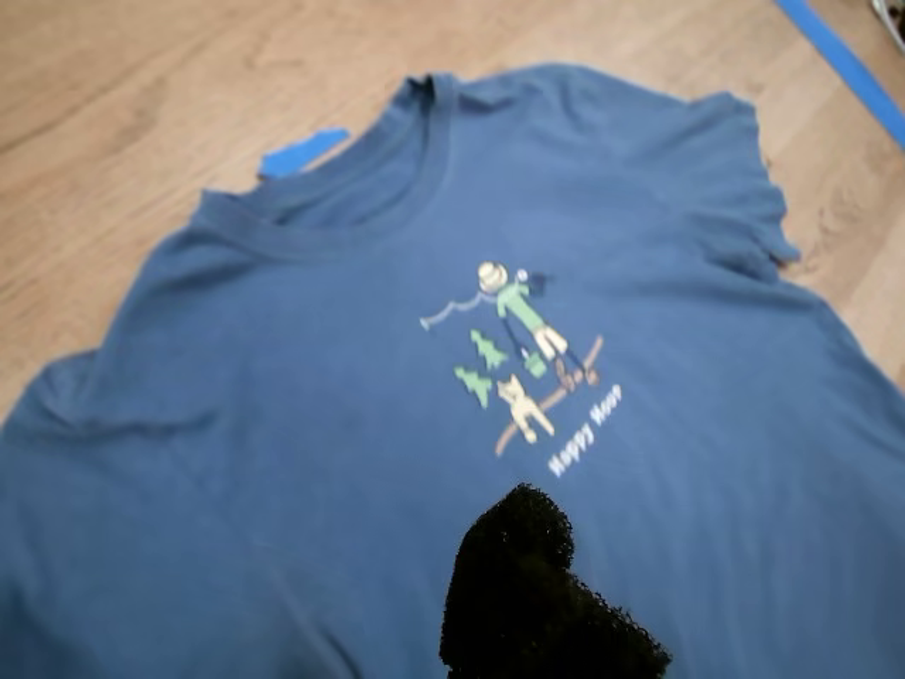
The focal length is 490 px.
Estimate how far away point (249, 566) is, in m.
0.254
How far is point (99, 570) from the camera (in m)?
0.238
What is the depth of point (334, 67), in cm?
35.2
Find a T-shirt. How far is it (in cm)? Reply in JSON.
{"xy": [246, 484], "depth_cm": 26.2}
